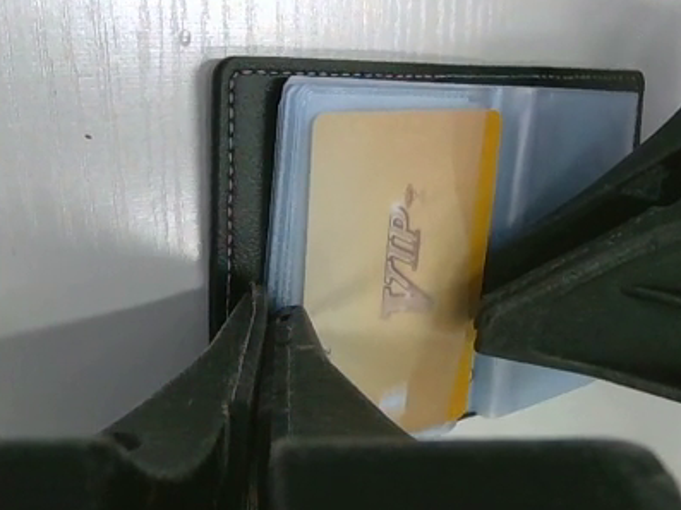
> Does a forward move of 3.4 centimeters take the gripper's fingertips past the gold-orange credit card at <398, 246>?
Yes
> what side of the gripper is the gold-orange credit card at <398, 246> on, horizontally speaking, in this image?
Right
> Taking the black cover at <244, 160> as the starting point, is the gold-orange credit card at <398, 246> up or down in the frame?
Down
> The black cover at <244, 160> is the target. Which way does the gold-orange credit card at <398, 246> have to move in the image to reach it, right or left?
Left
